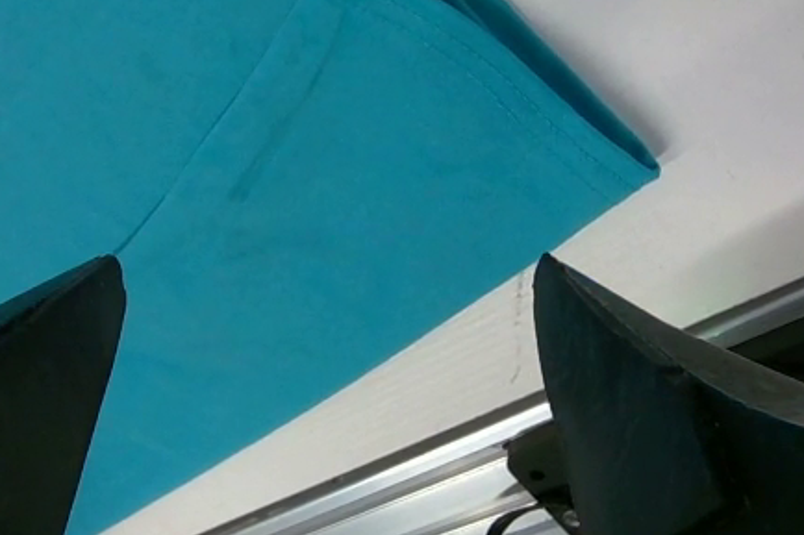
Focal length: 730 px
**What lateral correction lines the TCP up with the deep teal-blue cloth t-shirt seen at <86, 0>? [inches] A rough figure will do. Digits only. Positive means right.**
-4

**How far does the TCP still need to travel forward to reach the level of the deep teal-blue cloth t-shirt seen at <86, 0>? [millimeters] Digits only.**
140

